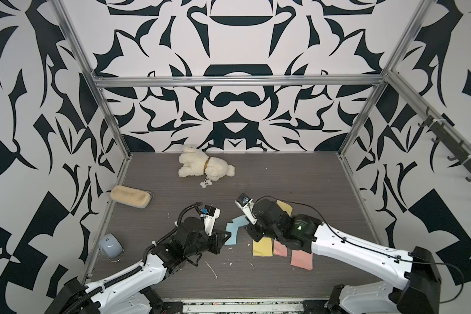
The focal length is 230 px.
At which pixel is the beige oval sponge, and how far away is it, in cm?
(126, 195), 99.7 cm
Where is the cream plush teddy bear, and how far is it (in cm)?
(192, 160), 105.4 cm
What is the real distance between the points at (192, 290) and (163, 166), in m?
0.67
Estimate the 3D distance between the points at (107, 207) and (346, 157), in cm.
126.5
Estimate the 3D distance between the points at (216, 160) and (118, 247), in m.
0.54
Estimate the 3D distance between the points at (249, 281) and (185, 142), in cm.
74.6
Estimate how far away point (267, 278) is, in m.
0.83
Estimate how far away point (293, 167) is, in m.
1.19
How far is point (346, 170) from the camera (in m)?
1.22
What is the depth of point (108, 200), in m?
1.09
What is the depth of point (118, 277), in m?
0.48
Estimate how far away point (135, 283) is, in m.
0.50
